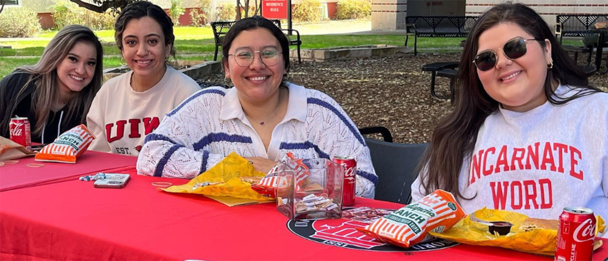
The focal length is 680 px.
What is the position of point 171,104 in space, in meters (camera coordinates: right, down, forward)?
(-0.73, -0.15, 3.75)

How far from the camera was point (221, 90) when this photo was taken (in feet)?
10.3

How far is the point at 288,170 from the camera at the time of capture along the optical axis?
86.5 inches

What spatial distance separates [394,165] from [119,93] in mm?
1629

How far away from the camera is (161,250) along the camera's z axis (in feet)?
6.10

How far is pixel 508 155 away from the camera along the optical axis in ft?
7.94

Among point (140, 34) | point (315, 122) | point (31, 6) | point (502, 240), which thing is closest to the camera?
point (502, 240)

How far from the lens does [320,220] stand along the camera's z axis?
2.15 m

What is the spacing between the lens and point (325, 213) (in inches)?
85.4

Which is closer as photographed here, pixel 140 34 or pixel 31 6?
pixel 140 34

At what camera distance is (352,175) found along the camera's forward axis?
2336mm

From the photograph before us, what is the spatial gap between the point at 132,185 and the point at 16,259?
0.52 meters

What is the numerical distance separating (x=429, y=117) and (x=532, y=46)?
556 cm

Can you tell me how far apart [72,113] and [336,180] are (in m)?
2.33

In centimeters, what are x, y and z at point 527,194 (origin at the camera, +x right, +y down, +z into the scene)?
(78, 22, 236)

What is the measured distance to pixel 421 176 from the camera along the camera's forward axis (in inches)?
103

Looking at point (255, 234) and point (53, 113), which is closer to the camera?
point (255, 234)

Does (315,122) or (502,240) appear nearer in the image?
(502,240)

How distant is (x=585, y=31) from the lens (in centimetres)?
1455

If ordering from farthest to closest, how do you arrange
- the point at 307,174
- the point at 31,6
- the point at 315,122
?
the point at 31,6 > the point at 315,122 > the point at 307,174

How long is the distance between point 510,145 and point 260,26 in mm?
1174

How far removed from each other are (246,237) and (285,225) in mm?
169

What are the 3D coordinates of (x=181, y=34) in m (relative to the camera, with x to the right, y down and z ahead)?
(-4.06, -3.17, 22.39)
